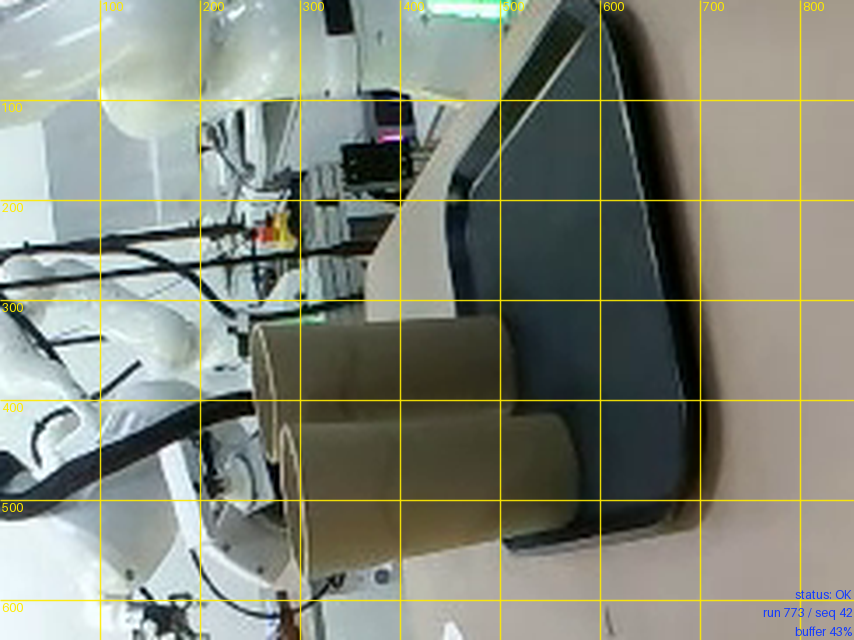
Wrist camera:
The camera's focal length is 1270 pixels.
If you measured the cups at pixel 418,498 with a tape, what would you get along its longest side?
15.9 centimeters
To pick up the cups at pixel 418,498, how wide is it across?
7.2 centimeters
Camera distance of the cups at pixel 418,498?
66.6 centimeters
